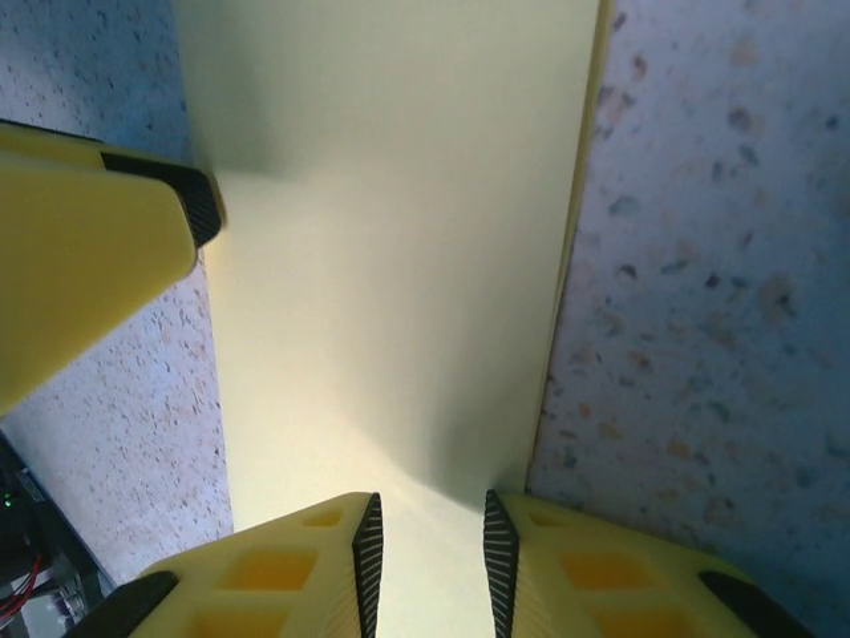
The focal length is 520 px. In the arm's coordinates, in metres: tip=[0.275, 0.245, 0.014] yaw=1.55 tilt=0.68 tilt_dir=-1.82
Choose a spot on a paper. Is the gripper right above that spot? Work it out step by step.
Paper: at (399, 241)
Where the gripper would land: (459, 496)
Offset right in the image ≈ -0.012 m
Offset up in the image ≈ 0.048 m
Image right, in the arm's axes = (cos(yaw), sin(yaw)) = (cos(1.55), sin(1.55)) = (0.021, 1.000)
Image up, in the arm's axes = (-sin(yaw), cos(yaw)) = (-1.000, 0.021)
Move = offset right × image right + offset up × image up = -0.012 × (0.021, 1.000) + 0.048 × (-1.000, 0.021) = (-0.048, -0.011) m
Goal = tip + move = (0.275, 0.245) + (-0.048, -0.011) = (0.227, 0.234) m
Length of the move = √((-0.048)² + (-0.011)²) = 0.049 m
Lined up (within 0.02 m)? 0.049 ≥ 0.02, so no
